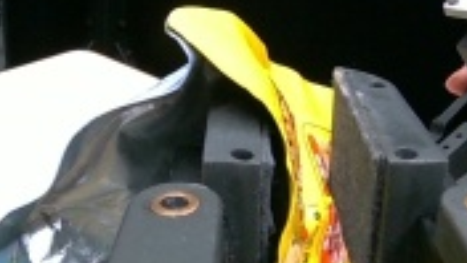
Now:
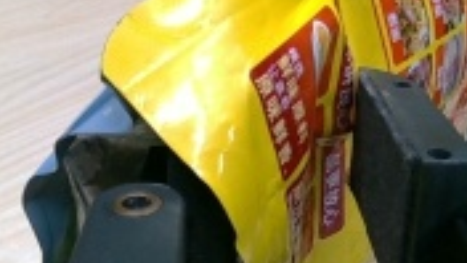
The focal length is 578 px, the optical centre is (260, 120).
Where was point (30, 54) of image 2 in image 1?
out of view
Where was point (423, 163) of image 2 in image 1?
on the gripper
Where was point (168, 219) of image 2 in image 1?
on the gripper
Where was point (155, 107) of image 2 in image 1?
moved
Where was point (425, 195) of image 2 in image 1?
on the gripper
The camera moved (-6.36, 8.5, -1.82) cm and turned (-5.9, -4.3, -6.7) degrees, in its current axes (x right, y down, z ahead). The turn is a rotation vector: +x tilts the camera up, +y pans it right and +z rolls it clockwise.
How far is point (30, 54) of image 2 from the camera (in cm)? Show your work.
Same point in image 1: out of view, so can't triangulate
Estimated depth ≈ 40.8 cm
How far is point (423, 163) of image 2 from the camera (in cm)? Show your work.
Same point in image 1: it moves with the camera, so can't triangulate
Estimated depth ≈ 7.5 cm
